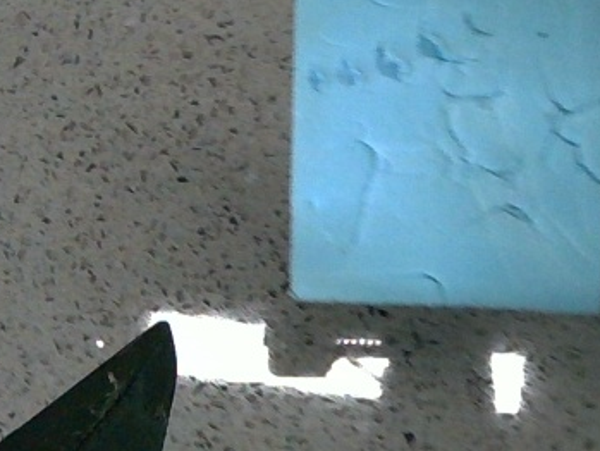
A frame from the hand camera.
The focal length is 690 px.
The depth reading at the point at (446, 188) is 4.6 in.
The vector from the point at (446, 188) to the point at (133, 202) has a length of 3.9 in.
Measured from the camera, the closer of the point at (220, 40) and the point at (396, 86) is the point at (396, 86).
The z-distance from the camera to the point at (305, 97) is 4.7 in.
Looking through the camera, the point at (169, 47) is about 7.2 in away.
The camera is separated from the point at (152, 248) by 7.3 in.
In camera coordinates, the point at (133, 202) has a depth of 7.4 in.
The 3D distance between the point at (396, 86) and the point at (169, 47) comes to 3.4 in.
